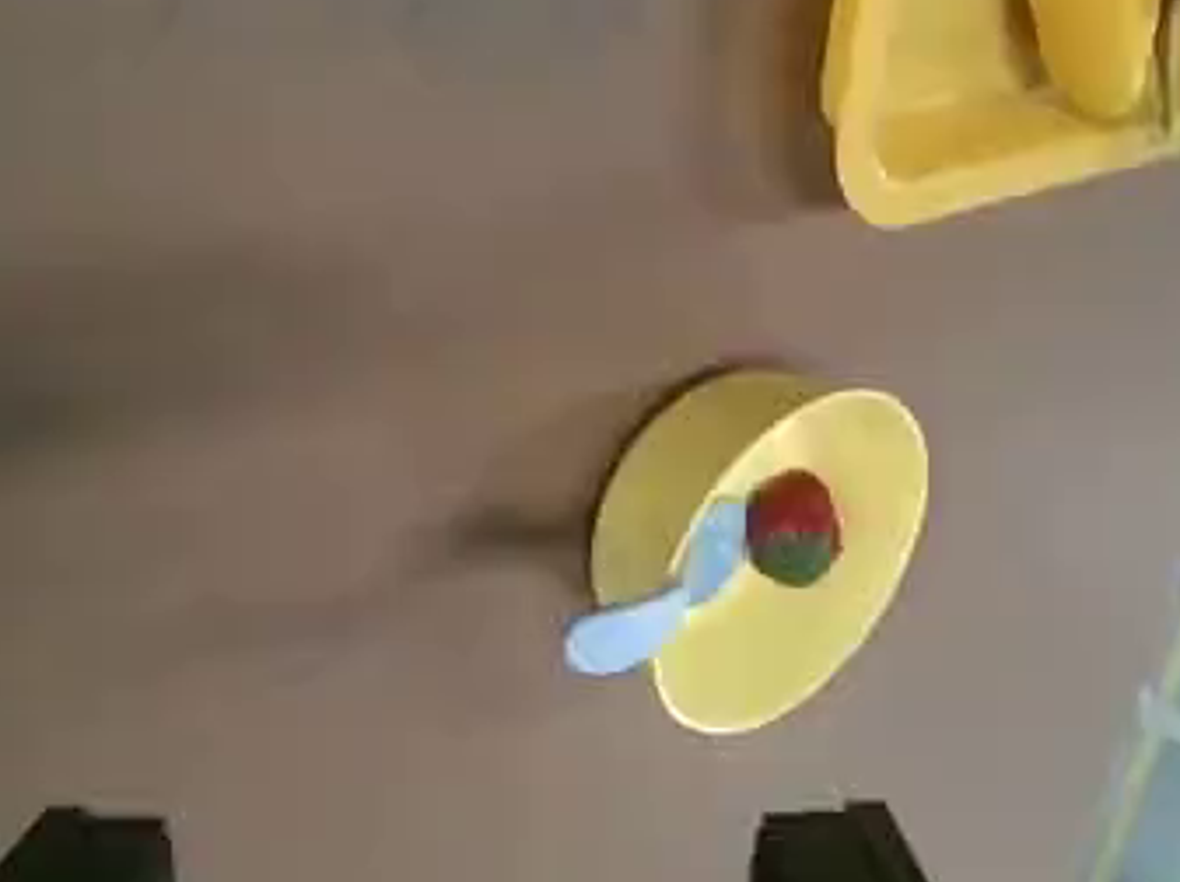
How far back from the lens is the yellow bowl at 838,579?
=> 458 mm
If I'm looking through this camera, how far away is the red strawberry at 796,526?
=> 443 mm
How far should the jaws open to grab the red strawberry at 796,526?
=> 32 mm
